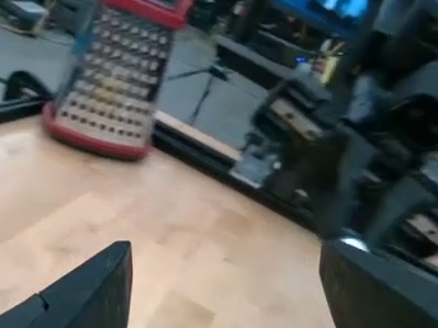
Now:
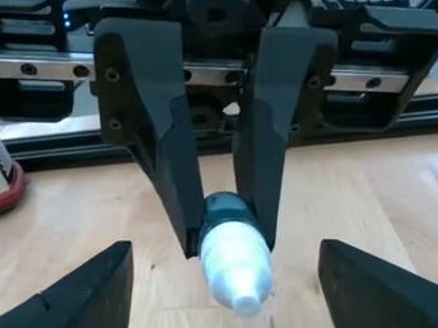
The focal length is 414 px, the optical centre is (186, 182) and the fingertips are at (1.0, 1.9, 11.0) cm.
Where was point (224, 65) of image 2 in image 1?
[374, 177]
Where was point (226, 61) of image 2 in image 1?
[375, 176]
